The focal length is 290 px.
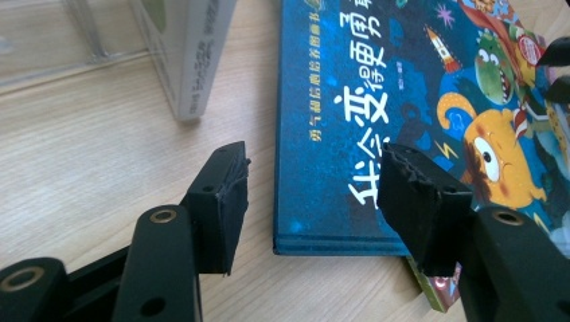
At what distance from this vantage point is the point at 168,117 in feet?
0.568

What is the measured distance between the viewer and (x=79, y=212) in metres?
0.146

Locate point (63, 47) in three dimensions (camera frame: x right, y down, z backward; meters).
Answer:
(-0.123, -0.063, -0.161)

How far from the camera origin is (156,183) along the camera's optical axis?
162 mm

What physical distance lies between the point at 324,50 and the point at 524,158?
0.193 meters

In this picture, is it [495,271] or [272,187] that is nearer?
[495,271]

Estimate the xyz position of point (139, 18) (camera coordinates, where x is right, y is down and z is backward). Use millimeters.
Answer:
(-80, -79, -160)

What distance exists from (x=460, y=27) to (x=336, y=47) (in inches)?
5.40

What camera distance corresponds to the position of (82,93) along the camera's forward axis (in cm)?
15.9

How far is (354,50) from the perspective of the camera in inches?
7.85

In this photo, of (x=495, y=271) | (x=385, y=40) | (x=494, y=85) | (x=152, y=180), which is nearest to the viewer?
(x=495, y=271)

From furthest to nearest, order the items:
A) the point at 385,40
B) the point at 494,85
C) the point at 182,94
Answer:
the point at 494,85 > the point at 385,40 > the point at 182,94

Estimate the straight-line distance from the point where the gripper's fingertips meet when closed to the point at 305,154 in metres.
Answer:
0.055

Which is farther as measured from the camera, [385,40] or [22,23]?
[385,40]

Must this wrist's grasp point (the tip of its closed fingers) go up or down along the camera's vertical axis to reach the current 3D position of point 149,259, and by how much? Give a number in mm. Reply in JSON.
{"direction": "down", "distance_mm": 18}

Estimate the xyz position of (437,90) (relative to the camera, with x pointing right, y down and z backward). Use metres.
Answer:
(0.116, -0.054, -0.220)

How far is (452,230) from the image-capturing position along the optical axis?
0.074m

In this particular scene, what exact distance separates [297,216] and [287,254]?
2.0 centimetres

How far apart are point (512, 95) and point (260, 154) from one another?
233 millimetres

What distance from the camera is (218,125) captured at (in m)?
0.183

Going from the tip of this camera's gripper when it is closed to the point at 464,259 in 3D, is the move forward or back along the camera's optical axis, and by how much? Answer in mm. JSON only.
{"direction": "back", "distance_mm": 39}

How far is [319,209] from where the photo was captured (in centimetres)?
16.1

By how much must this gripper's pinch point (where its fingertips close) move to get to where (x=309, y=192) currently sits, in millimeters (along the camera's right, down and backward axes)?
(4, 15, -50)

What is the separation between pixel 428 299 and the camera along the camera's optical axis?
20.7 cm

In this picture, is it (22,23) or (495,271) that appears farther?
(22,23)

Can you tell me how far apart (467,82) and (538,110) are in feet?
0.293

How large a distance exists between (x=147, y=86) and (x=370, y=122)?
13.9cm
